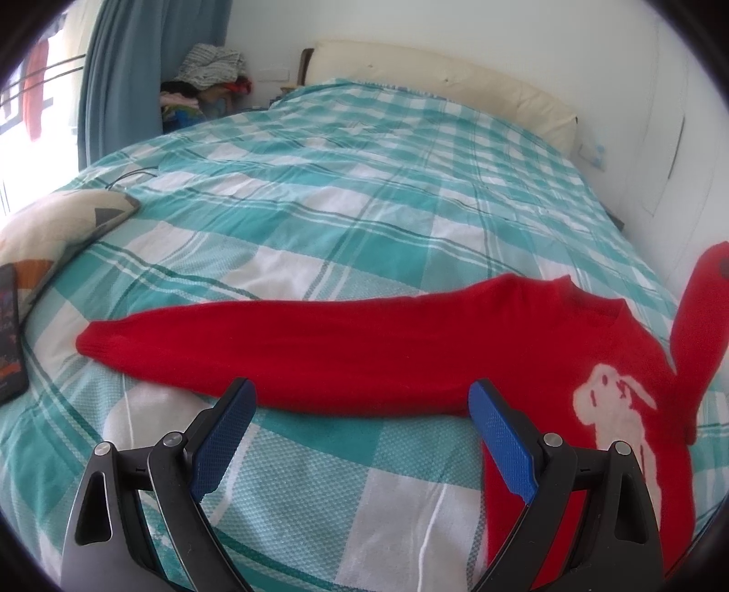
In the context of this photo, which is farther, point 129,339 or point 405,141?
point 405,141

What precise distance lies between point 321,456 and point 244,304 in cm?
13.3

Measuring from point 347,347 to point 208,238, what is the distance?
0.21 m

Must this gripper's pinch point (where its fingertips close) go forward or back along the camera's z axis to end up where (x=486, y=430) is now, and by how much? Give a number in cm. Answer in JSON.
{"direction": "back", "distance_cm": 3.6}

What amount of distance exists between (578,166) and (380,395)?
206.0 cm

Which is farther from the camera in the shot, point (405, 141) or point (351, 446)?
point (405, 141)

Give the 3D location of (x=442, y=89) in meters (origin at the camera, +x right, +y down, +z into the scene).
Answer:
(0.436, -1.138, 1.134)

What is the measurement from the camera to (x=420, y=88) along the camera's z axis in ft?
3.79

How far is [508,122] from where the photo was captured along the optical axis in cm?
109.0

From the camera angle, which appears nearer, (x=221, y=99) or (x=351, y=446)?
(x=351, y=446)

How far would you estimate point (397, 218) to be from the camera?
0.36m

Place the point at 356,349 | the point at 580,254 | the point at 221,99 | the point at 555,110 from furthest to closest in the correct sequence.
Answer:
the point at 221,99 > the point at 555,110 > the point at 580,254 > the point at 356,349

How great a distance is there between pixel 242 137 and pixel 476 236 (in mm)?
672

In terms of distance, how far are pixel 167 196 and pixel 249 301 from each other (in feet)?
1.06

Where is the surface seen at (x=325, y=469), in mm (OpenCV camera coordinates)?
(-20, 96, 141)

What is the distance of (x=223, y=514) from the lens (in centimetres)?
11.0

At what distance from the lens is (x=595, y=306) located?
29.4cm

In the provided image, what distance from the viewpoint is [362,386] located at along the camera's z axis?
17.6cm

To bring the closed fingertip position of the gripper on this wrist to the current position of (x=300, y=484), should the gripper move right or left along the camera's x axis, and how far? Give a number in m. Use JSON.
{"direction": "left", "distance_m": 0.033}

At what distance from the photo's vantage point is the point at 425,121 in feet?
3.56

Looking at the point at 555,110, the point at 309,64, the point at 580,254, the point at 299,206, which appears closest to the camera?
the point at 299,206

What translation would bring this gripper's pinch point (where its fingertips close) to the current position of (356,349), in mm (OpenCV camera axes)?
(-3, -1, 75)

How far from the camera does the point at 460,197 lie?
481 millimetres

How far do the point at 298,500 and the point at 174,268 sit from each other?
0.25 metres

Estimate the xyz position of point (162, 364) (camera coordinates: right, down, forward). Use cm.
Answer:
(-14.1, 4.4, 16.1)

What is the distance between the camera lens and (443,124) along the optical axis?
1.08 metres

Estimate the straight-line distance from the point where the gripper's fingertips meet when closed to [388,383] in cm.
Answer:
5.9
